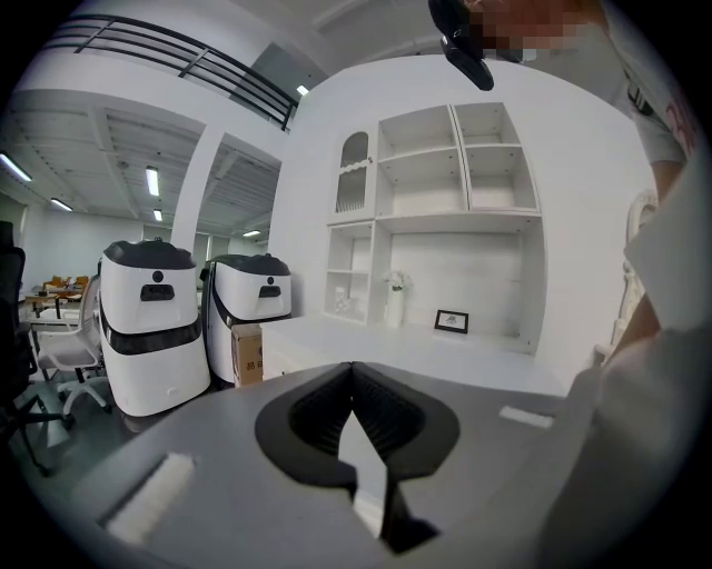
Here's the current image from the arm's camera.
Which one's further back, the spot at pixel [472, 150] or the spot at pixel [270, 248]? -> the spot at pixel [270, 248]
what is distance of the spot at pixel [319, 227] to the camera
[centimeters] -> ~127.2 centimetres
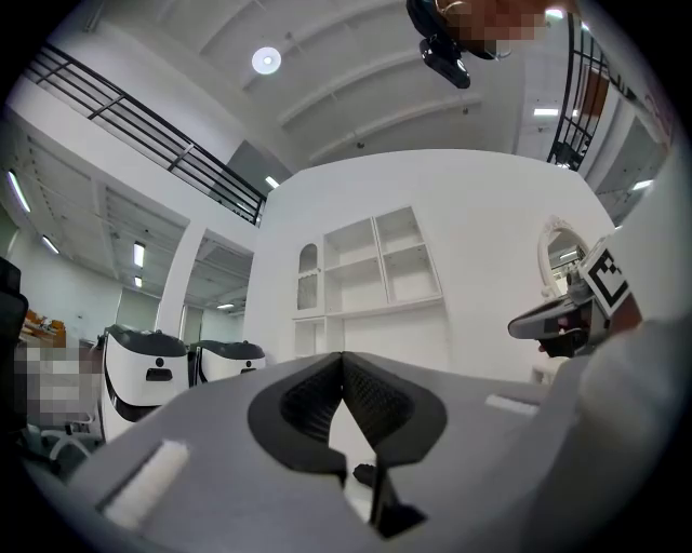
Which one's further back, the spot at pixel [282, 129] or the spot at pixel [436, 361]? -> the spot at pixel [282, 129]
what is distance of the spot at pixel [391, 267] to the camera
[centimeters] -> ~113.7 centimetres
